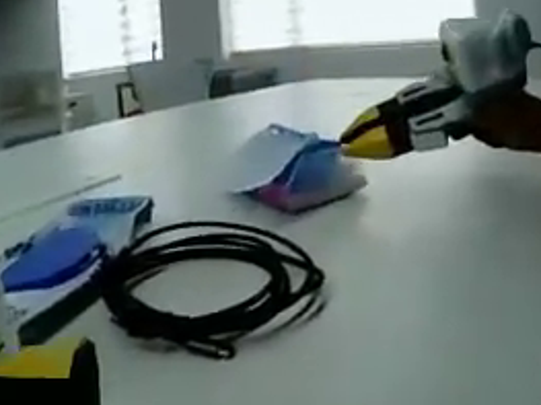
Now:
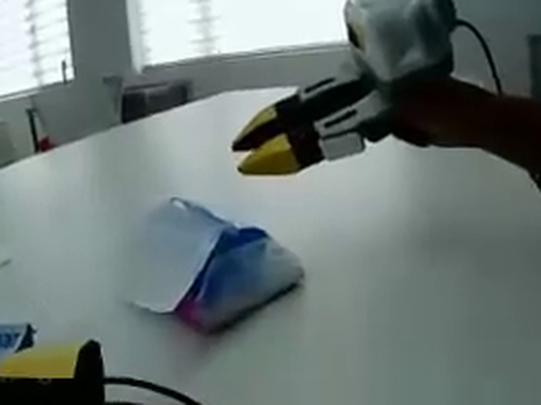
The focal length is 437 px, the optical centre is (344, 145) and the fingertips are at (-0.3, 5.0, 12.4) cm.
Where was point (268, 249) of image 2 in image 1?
[340, 157]
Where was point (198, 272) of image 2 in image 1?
[286, 164]
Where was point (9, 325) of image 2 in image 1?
[134, 197]
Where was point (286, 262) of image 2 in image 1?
[354, 170]
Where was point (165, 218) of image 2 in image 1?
[260, 139]
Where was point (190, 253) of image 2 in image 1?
[280, 154]
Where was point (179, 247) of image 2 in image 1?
[272, 152]
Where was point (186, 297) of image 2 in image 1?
[275, 180]
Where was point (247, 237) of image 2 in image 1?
[326, 145]
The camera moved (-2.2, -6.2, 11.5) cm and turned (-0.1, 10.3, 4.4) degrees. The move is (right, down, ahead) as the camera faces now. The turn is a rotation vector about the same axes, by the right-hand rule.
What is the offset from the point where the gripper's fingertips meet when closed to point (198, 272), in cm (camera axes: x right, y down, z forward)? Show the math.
Same point in image 1: (286, 164)
Lens distortion: too large to triangulate
Depth ≈ 26.9 cm
Right of the camera ≈ -9.7 cm
Down from the camera ≈ 8.4 cm
Offset = (right, down, depth) - fingertips = (-9.7, 8.4, 26.9) - (-0.3, 5.0, 12.4) = (-9.4, 3.4, 14.5) cm
Between the fingers? no
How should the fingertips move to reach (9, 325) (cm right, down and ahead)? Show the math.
Same point in image 1: (134, 197)
Lens distortion: too large to triangulate
Depth ≈ 22.1 cm
Right of the camera ≈ -23.8 cm
Down from the camera ≈ 12.8 cm
Offset = (right, down, depth) - fingertips = (-23.8, 12.8, 22.1) - (-0.3, 5.0, 12.4) = (-23.5, 7.8, 9.7) cm
Between the fingers? no
